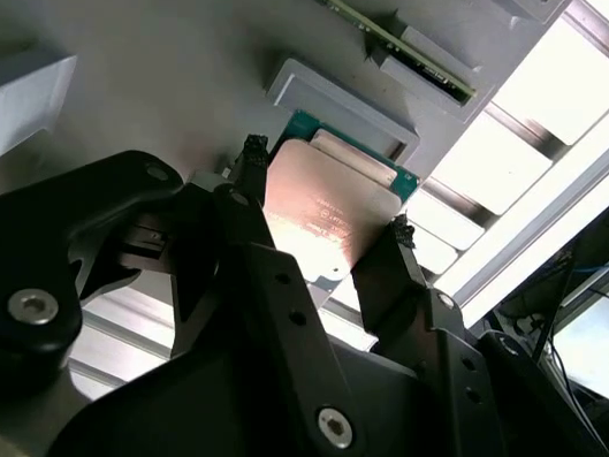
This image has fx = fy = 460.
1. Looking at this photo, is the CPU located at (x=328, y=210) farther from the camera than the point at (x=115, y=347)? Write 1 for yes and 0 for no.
0
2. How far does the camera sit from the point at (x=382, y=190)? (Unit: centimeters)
~14.9 cm
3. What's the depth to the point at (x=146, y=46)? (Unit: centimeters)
~16.4 cm
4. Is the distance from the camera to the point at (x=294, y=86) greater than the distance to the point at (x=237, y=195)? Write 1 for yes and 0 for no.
1
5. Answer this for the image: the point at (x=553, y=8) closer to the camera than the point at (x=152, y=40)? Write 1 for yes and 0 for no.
1
